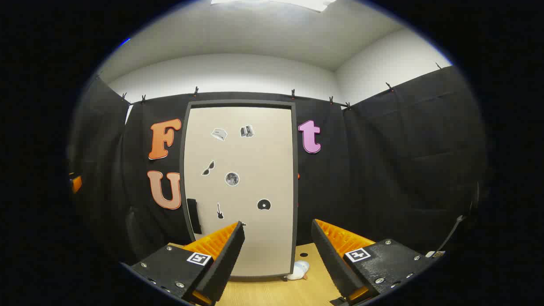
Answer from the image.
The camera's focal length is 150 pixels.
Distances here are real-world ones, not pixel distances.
<question>The point at (x=232, y=95) and the point at (x=248, y=213): distance?</question>
<answer>About 1.015 metres apart.</answer>
<question>How far is the black handle at (x=193, y=215) from me, looking through this camera?</question>
<answer>Approximately 0.303 metres.</answer>
<question>Give me the depth of the point at (x=207, y=119).</question>
<answer>That's 0.370 metres.</answer>
<question>What's the depth to the point at (x=373, y=148)?</question>
<answer>It's roughly 0.882 metres from the lens.</answer>
